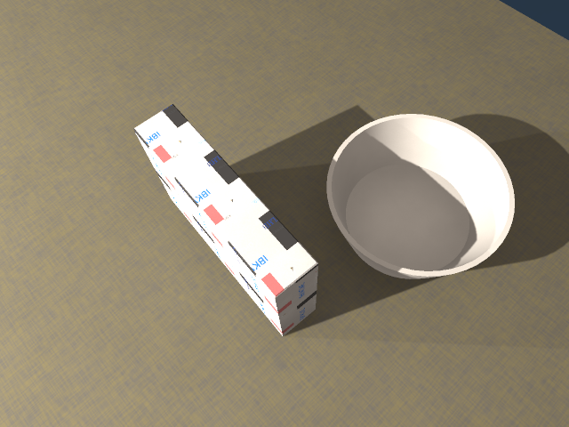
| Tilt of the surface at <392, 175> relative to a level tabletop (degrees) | 0 deg |
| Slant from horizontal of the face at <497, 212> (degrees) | 74 deg |
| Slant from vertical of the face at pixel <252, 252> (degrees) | 90 deg |
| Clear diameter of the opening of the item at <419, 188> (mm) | 130 millimeters |
